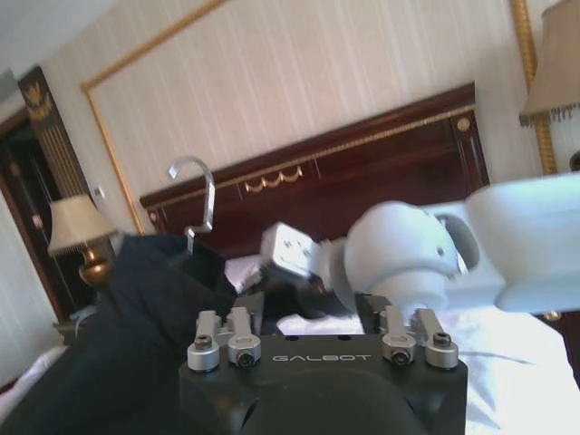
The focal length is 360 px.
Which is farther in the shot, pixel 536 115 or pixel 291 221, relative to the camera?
pixel 291 221

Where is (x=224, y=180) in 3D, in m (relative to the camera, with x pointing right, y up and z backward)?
(-0.376, 0.230, -1.985)

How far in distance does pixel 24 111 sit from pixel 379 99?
106.12 inches

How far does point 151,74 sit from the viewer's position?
2076mm

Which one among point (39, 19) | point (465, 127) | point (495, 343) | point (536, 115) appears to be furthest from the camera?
point (39, 19)

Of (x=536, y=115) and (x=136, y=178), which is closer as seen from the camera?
(x=536, y=115)

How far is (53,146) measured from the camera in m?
2.631

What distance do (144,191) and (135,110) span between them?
0.521 m

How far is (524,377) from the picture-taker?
2.007 ft

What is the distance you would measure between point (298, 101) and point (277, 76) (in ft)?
0.540

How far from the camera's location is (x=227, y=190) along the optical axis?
2.002 m

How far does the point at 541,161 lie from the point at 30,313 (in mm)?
3940

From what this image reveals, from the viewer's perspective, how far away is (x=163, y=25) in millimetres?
1947

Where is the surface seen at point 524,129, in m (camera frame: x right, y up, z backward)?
(0.893, 0.358, -1.360)

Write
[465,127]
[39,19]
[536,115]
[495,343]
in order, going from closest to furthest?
[495,343] < [536,115] < [465,127] < [39,19]

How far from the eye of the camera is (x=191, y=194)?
2.114m

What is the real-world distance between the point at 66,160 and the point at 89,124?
0.399 m

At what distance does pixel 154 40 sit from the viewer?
199.6 cm

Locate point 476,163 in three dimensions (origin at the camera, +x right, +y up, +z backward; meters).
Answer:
(0.734, 0.234, -1.414)

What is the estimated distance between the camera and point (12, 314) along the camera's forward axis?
308.1 centimetres

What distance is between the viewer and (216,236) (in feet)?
7.033

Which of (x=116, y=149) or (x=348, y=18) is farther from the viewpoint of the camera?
(x=116, y=149)

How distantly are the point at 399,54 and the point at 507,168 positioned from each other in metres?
0.640
